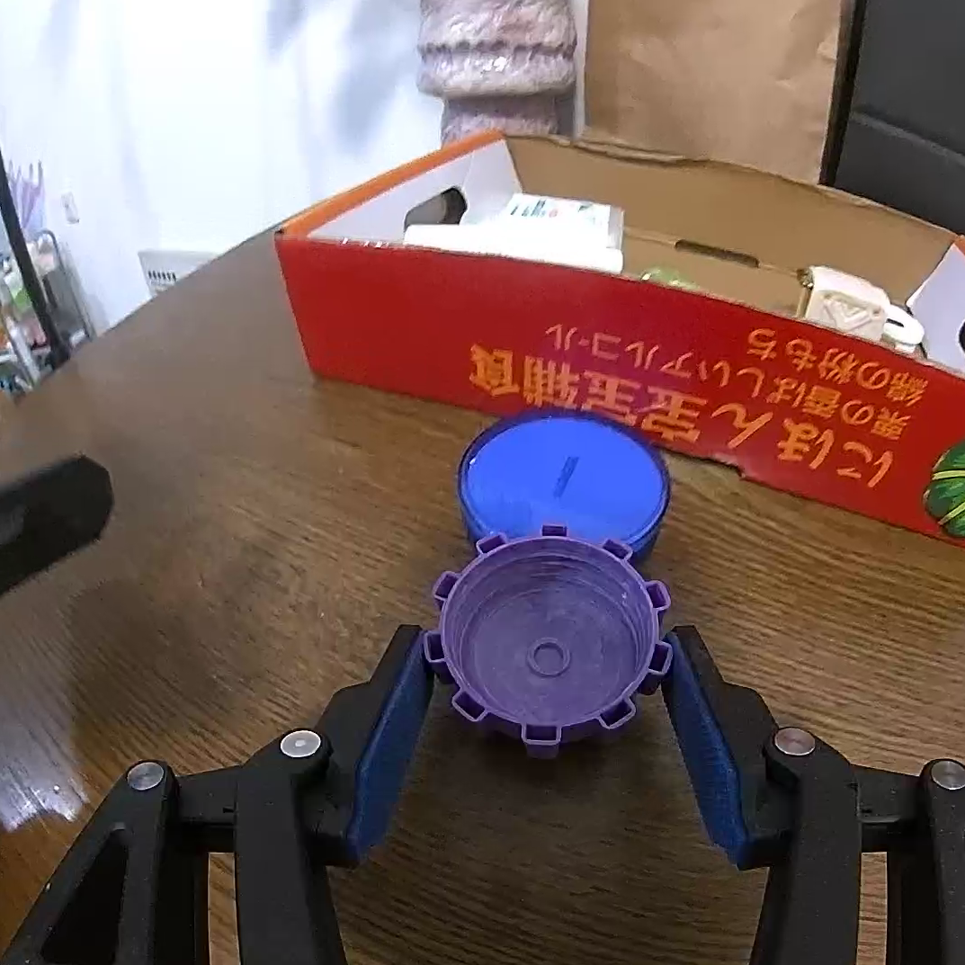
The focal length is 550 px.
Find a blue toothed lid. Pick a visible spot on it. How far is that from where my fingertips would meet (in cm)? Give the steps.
Where the fingertips would meet: pixel (552, 642), depth ≈ 12.9 cm
Blue toothed lid: pixel (578, 471), depth ≈ 17.3 cm
Forward = object depth - fingertip depth = 17.3 - 12.9 = 4.4 cm
Right of the fingertips ≈ 0.9 cm
Down from the fingertips ≈ -4.3 cm
Straight-line distance = √(forward² + right² + down²) = √(4.4² + 0.9² + (-4.3)²) = 6.2 cm
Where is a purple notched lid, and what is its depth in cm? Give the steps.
Pixel: (548, 642)
Edges: (462, 715), (629, 561)
Apparent size = √((629 - 462)² + (715 - 561)²) = 227 px
Physical size ≈ 5.0 cm
Distance = focal length × physical size / apparent size = 550 × 5.0 / 227 = 12.1 cm
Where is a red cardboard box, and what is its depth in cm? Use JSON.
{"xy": [813, 411], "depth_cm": 15.9}
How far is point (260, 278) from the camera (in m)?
0.316
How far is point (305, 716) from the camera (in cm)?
12.8
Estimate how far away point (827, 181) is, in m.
0.316
